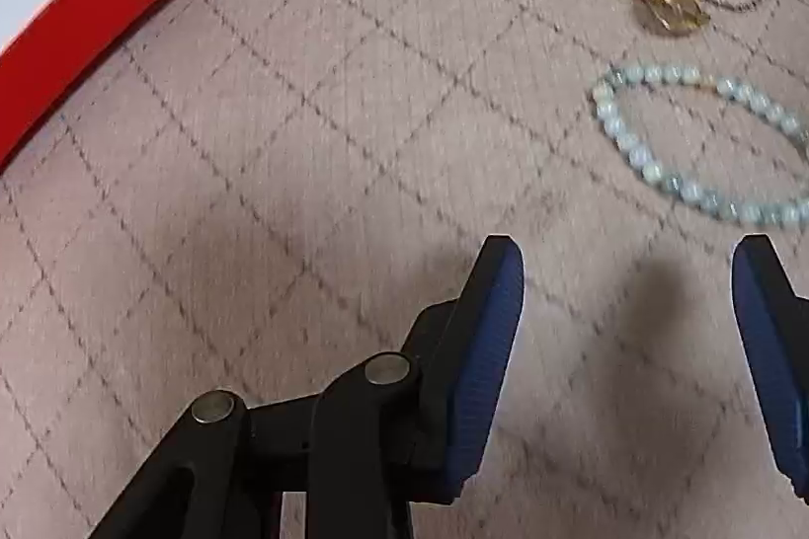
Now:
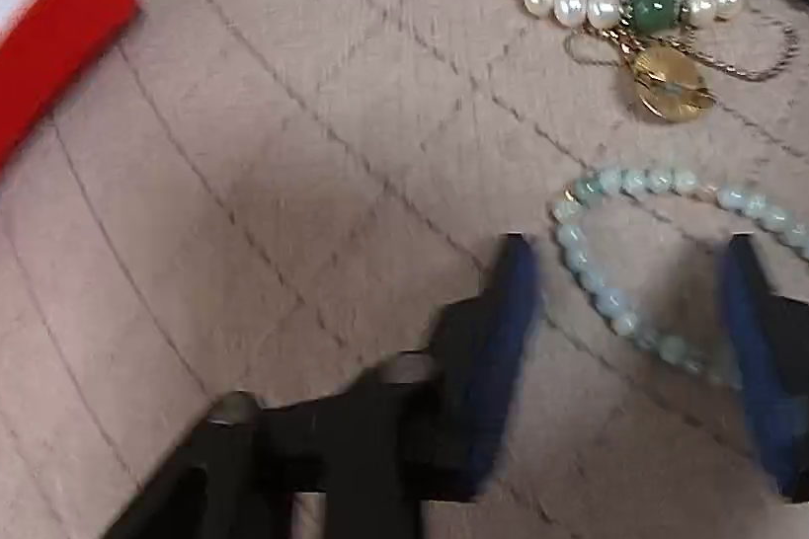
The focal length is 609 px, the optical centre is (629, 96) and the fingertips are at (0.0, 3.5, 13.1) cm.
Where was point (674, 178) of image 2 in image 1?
[682, 72]
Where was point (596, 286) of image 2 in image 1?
[631, 148]
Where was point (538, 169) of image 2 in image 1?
[576, 67]
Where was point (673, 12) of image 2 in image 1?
out of view
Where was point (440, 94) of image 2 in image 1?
[495, 15]
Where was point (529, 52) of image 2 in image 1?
out of view
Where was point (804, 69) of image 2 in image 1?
[774, 4]
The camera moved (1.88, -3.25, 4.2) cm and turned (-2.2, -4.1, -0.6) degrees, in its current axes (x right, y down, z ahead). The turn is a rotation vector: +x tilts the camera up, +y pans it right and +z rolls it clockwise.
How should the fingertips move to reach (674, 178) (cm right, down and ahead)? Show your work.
Same point in image 1: (682, 72)
Lens distortion: small
Corrected for the turn = (682, 72) rotated by (2.2, 4.1, 0.6) degrees = (727, 49)
Parallax in y = 49 - 178 = -129 px
Pixels from centre = 49 - 96 = -47 px
Depth = (focal length × move down - pixels from centre × move ahead) / parallax = (609 × (-3.25) - (-47) × 4.2) / (-129) = (-1979.25 - (-197.4)) / (-129) = -1781.85 / (-129) = 13.8 cm
Right of the camera = (x - centre x) × depth / focal length = (674 - 629) × 13.8 / 609 = 1.0 cm
Down from the camera = (y - centre y) × depth / focal length = (178 - 96) × 13.8 / 609 = 1.9 cm
From the fingertips = (right, down, depth) - fingertips = (1.0, 1.9, 13.8) - (0.0, 3.5, 13.1) = (1.0, -1.6, 0.7) cm
Is that point where the fingertips would close? maybe
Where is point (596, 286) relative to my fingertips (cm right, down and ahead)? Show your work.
Same point in image 1: (631, 148)
Lens distortion: small
Corrected for the turn = (631, 148) rotated by (2.2, 4.1, 0.6) degrees = (674, 125)
Parallax in y = 125 - 286 = -161 px
Pixels from centre = 125 - 96 = 29 px
Depth = (focal length × move down - pixels from centre × move ahead) / parallax = (609 × (-3.25) - 29 × 4.2) / (-161) = (-1979.25 - 121.8) / (-161) = -2101.05 / (-161) = 13.1 cm
Right of the camera = (x - centre x) × depth / focal length = (596 - 629) × 13.1 / 609 = -0.7 cm
Down from the camera = (y - centre y) × depth / focal length = (286 - 96) × 13.1 / 609 = 4.1 cm
From the fingertips = (right, down, depth) - fingertips = (-0.7, 4.1, 13.1) - (0.0, 3.5, 13.1) = (-0.7, 0.6, 0.0) cm
Is that point where the fingertips would close? yes
